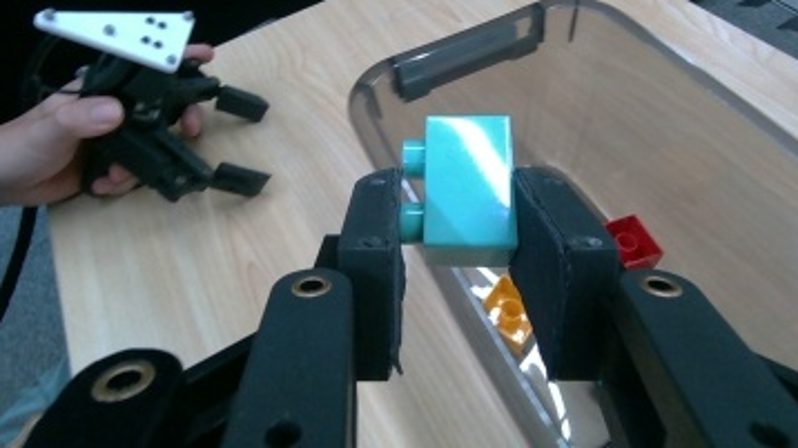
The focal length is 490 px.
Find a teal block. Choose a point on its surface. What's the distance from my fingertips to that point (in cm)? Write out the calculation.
Where the fingertips would meet: pixel (455, 208), depth: about 11.2 cm
Teal block: pixel (462, 221), depth: about 9.3 cm
Ahead = object depth - fingertip depth = 9.3 - 11.2 = -1.9 cm
Right of the fingertips: about 0.0 cm
Down from the fingertips: about 0.1 cm
Distance = sqrt(ahead^2 + right^2 + down^2) = sqrt((-1.9)^2 + 0.0^2 + 0.1^2) = 1.9 cm
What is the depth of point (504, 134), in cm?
10.5
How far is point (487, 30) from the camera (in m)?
0.275
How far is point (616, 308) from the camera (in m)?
0.071
